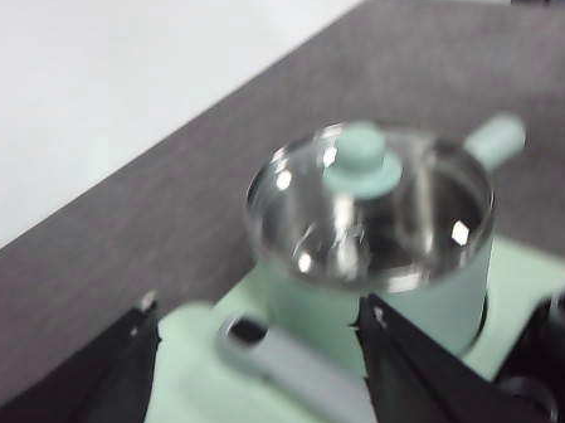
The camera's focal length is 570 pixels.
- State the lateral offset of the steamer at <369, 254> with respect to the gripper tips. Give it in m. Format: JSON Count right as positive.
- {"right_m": 0.082}
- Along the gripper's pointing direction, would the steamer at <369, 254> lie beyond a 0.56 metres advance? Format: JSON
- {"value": false}
